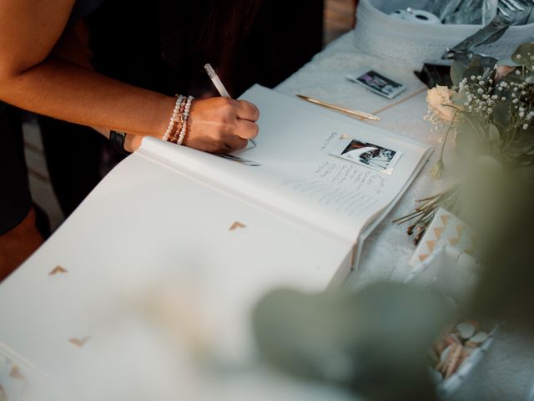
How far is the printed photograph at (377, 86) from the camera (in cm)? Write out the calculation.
Edge pixels: (360, 74), (400, 94)
Actual size across the line of sight ≈ 9.7 cm
Size in the image = sqrt((400 - 360)^2 + (94 - 74)^2) = 45 px
Focal length ≈ 500 px
Depth = focal length * actual size / size in the image = 500 * 9.7 / 45 = 107.8 cm
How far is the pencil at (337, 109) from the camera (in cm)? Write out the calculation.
Edge pixels: (296, 96), (379, 119)
Actual size across the line of sight ≈ 17.4 cm
Size in the image = sqrt((379 - 296)^2 + (119 - 96)^2) = 86 px
Depth = focal length * actual size / size in the image = 500 * 17.4 / 86 = 101.2 cm
